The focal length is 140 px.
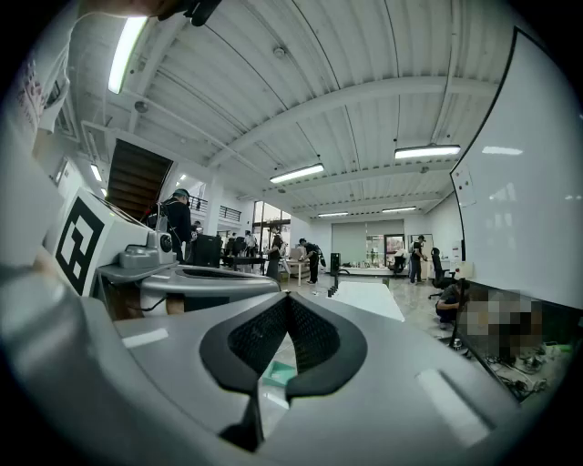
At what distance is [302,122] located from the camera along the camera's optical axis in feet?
5.03

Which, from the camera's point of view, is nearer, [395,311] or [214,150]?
[395,311]

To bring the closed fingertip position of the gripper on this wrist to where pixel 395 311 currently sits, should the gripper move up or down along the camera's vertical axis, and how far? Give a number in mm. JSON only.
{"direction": "down", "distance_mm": 576}

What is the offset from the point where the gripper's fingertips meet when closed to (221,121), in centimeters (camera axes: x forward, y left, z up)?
(136.2, 95.1, 156.0)

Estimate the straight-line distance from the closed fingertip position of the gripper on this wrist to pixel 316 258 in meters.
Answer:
3.88

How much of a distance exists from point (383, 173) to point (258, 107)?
93.43 inches

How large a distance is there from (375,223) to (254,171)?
4462 mm

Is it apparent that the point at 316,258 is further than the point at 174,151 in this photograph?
Yes

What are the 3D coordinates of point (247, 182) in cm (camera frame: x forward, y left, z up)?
(324.4, 111.0, 122.0)

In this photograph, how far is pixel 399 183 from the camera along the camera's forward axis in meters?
2.71

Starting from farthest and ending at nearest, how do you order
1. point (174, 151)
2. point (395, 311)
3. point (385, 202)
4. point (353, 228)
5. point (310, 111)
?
point (353, 228)
point (385, 202)
point (174, 151)
point (310, 111)
point (395, 311)

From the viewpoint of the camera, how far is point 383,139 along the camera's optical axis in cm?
159.5

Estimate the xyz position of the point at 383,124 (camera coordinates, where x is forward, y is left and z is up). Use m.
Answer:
(1.339, -1.201, 1.412)

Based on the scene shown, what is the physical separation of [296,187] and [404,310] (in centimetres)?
336.8

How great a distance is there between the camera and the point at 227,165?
2.51 m

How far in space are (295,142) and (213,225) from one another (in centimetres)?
207.4

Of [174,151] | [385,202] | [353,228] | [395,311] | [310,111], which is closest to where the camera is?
[395,311]

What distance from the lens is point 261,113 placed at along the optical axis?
1.40 meters

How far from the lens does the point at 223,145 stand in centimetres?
177.7

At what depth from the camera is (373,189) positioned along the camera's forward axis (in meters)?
3.23

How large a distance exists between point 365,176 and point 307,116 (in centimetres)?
172.4

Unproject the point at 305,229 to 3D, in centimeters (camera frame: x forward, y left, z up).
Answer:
(523.6, -52.9, 5.5)

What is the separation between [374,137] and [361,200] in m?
2.60

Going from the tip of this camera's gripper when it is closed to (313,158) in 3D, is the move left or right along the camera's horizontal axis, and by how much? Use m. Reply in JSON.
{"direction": "right", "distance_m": 0.403}

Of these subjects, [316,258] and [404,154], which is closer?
[404,154]

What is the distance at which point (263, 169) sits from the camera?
270.6 cm

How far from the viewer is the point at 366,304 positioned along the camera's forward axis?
3.524 feet
